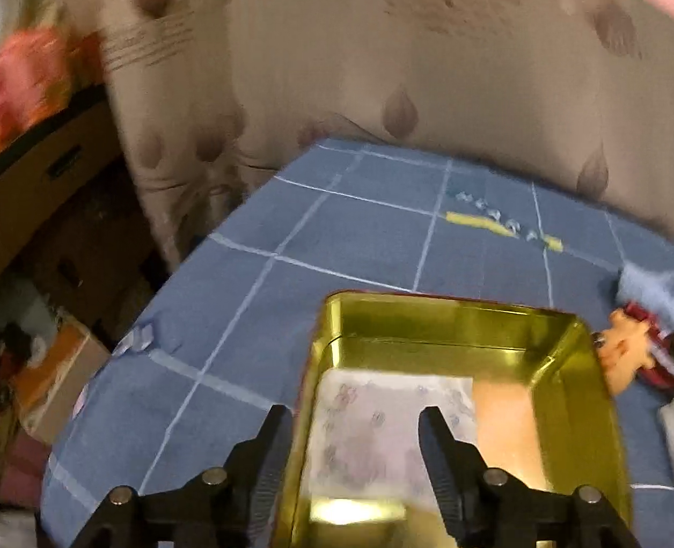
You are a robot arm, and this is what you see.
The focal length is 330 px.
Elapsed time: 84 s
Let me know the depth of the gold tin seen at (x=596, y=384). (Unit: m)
0.14
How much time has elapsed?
84 seconds have elapsed.
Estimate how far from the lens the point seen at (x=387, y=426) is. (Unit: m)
0.16
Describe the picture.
A black two-fingered gripper is over an open, shiny gold container with a pale patterned piece inside, with a few small items around it and a patterned curtain behind.
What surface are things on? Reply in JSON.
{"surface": "blue cloth with white grid lines"}
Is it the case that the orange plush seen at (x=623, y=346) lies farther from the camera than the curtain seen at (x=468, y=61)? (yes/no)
no
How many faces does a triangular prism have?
Five faces
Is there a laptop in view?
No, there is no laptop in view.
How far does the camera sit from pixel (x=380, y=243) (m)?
0.31
